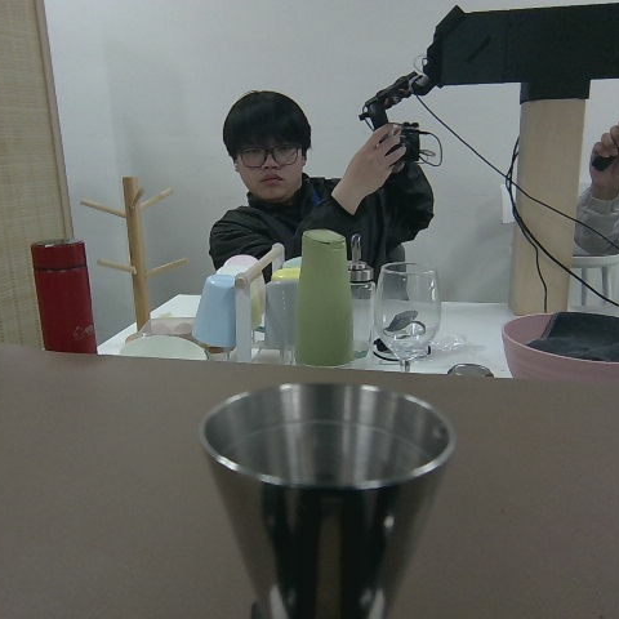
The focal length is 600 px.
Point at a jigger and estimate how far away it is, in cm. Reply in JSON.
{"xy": [330, 534], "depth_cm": 15.9}
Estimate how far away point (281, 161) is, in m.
1.284
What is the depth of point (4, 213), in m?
1.615
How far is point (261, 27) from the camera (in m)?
2.340
